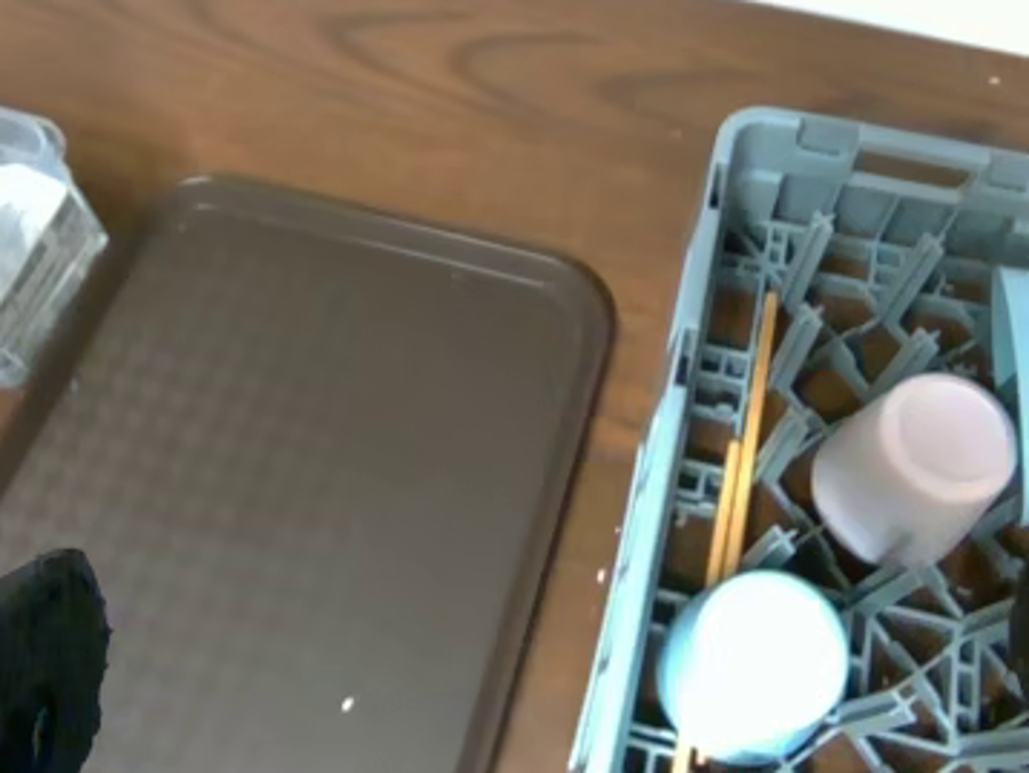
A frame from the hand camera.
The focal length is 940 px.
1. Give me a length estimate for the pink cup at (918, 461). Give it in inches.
3.7 in
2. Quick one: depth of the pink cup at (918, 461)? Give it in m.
0.379 m
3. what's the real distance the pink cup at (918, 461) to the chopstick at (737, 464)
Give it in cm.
10.6 cm
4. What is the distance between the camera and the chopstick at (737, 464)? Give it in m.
0.468 m
